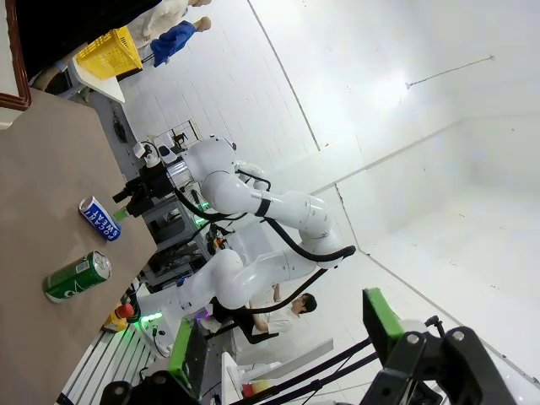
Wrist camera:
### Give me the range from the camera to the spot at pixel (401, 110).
4.36 m

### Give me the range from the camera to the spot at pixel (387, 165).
4.58 m

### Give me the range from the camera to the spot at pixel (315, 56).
4.07 m

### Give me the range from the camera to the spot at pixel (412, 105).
4.35 m

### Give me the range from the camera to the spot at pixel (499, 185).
3.97 m

